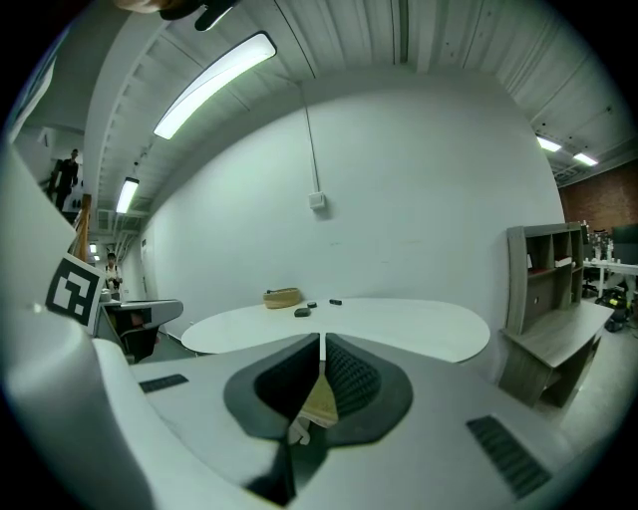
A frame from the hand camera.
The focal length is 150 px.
**Question:** Please tell me the depth of the spot at (417,231) as seen from the camera. Roughly is fine.
**Answer:** 73 cm

**Question:** How far does the camera sit from the table @ (409,327)? Roughly is fine.
**Answer:** 42 cm

**Question:** Taking depth into account, what's the distance between the spot at (227,301) and the table @ (409,327)? Roughly is fine.
**Answer:** 133 cm

**Question:** What's the depth of the spot at (389,296) in this frame? Roughly is fine.
**Answer:** 78 cm

**Question:** From where this photo was taken, how far away is the spot at (254,278)? Roughly is fine.
**Answer:** 105 cm

**Question:** How far does the spot at (227,301) lie from the point of view of this shot? Roughly is fine.
**Answer:** 116 cm

**Question:** Is it the spot at (314,278) or the spot at (212,216) that's farther from the camera?
**Answer:** the spot at (212,216)

**Question:** Estimate depth: the spot at (367,225). Roughly is fine.
**Answer:** 81 cm

